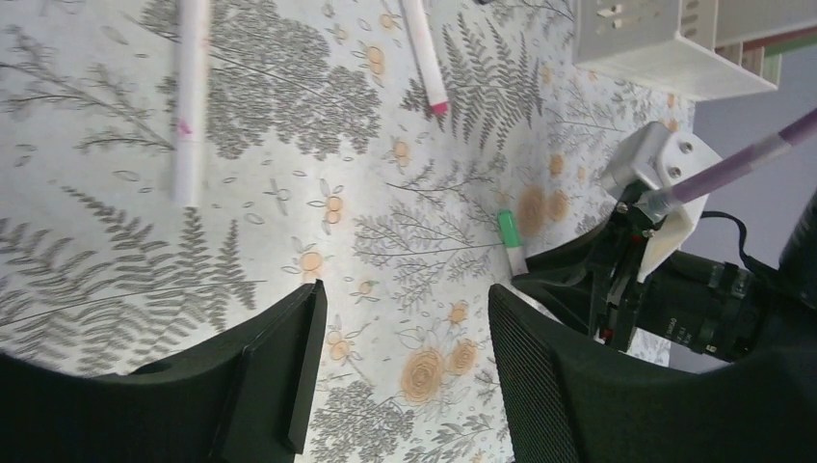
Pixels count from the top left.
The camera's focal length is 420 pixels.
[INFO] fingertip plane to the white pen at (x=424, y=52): 18.4 cm
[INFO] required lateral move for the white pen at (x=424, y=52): right
